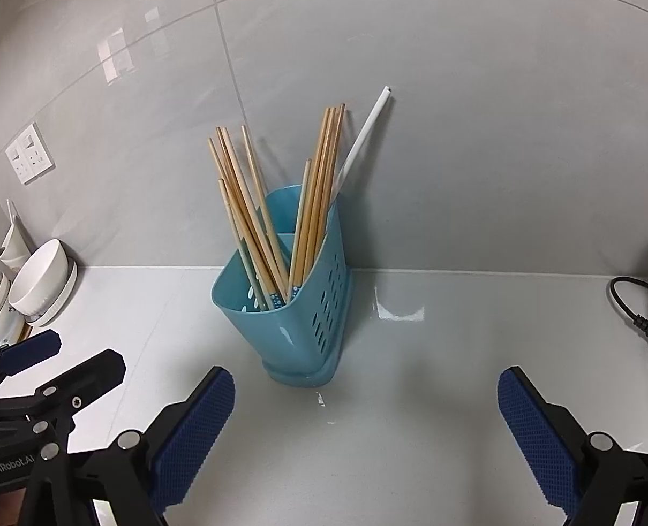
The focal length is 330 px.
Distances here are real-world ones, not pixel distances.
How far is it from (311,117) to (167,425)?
0.26 m

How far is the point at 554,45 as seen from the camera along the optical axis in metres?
0.17

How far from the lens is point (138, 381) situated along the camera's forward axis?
35.1cm

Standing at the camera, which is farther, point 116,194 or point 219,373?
point 116,194

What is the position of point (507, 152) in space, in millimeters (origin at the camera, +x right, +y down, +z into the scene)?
(157, -101, 246)

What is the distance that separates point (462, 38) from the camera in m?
0.19

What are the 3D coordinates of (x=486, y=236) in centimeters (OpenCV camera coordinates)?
(17.0, -3.0, 31.9)

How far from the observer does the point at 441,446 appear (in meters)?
0.24

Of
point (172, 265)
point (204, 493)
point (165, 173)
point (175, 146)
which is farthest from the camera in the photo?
point (172, 265)

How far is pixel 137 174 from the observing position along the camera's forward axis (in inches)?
14.21

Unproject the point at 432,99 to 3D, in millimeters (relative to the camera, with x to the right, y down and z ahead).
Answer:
(83, -134, 233)

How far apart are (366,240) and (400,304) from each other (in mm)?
80

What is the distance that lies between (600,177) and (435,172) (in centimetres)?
17.0

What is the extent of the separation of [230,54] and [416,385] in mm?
346

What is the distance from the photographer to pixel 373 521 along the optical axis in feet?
0.68

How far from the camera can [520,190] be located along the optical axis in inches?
10.55

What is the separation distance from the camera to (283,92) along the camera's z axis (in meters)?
0.26

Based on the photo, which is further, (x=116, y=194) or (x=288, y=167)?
(x=116, y=194)

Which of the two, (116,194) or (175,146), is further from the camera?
(116,194)

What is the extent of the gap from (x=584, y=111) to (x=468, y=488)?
337 millimetres

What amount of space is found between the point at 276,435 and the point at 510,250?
312mm

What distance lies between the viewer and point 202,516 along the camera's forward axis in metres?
0.23

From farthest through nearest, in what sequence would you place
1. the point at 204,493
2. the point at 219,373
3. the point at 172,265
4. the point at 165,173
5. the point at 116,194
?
the point at 172,265
the point at 116,194
the point at 165,173
the point at 204,493
the point at 219,373
